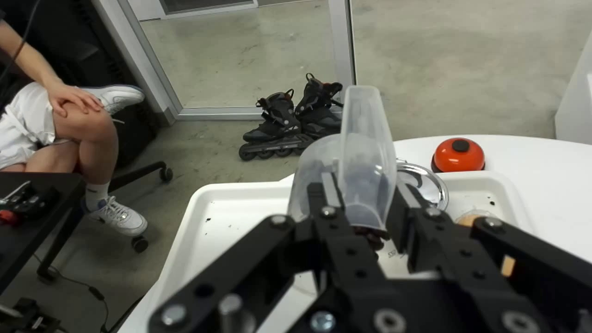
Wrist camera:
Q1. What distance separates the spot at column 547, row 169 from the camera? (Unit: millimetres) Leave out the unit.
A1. 450

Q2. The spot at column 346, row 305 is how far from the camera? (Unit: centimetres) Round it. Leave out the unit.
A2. 8

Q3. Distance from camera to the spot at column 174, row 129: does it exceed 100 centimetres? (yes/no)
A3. Yes

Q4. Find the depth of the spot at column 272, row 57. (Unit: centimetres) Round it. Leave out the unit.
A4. 247

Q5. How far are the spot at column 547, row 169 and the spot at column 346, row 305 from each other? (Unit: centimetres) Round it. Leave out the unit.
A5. 49

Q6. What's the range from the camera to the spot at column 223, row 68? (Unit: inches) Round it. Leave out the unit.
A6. 99

